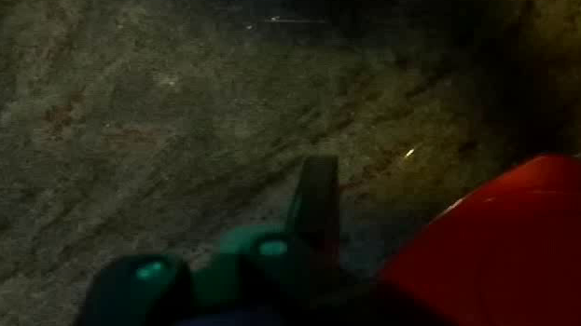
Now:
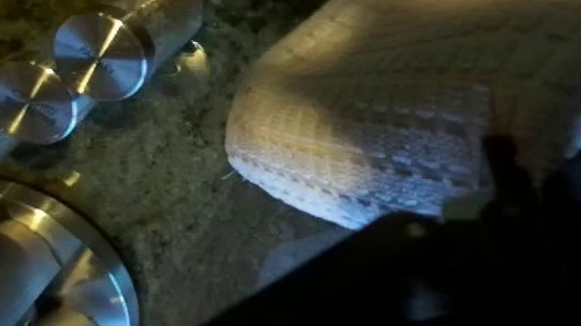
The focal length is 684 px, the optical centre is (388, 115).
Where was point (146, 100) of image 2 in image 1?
out of view
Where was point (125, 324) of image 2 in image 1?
out of view
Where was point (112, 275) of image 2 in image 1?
out of view
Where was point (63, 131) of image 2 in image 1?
out of view
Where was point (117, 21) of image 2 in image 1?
out of view
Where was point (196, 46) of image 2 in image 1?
out of view
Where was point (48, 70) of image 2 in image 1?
out of view
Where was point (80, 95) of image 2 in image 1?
out of view
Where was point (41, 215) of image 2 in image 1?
out of view
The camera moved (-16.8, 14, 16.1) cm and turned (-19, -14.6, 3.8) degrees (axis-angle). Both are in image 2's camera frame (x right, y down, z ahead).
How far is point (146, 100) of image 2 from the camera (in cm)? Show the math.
Match in image 1: out of view, so can't triangulate
Depth by eye: about 42.7 cm
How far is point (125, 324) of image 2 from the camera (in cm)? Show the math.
Match in image 1: out of view, so can't triangulate
Depth by eye: about 48.2 cm
